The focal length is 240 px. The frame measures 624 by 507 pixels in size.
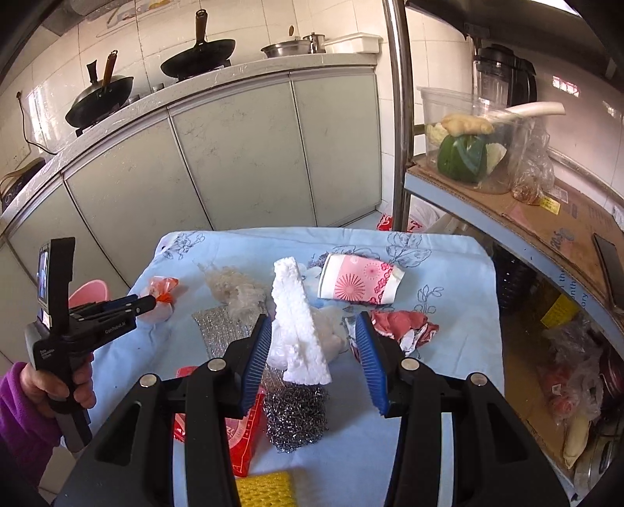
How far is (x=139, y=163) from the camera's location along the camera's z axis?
0.527 metres

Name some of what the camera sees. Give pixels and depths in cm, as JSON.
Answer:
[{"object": "white bag", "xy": [332, 339], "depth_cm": 19.3}, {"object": "steel scourer", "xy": [296, 413], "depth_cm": 13.6}, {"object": "pink paper cup", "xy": [359, 284], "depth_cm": 24.2}, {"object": "red packet", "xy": [246, 433], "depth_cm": 14.5}]

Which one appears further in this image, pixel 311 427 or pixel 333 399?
pixel 333 399

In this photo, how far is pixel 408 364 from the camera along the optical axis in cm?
7.4

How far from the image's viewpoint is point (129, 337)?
25.1 cm

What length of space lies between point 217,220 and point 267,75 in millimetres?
515

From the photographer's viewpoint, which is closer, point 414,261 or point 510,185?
point 414,261

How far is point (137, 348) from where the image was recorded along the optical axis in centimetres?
23.9

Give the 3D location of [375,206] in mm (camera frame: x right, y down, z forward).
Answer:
(316, -258, 1173)

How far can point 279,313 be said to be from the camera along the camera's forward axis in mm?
180

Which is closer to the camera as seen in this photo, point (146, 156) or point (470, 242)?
point (470, 242)

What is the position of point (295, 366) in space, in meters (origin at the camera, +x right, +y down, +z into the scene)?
(-0.013, 0.078, 0.161)

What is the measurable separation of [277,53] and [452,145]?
2.412 feet

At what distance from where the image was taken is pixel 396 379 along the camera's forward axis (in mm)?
70

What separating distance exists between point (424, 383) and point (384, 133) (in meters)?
1.052

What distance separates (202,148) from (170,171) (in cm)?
12.1

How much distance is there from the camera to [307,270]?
11.92 inches

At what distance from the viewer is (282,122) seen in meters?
0.698
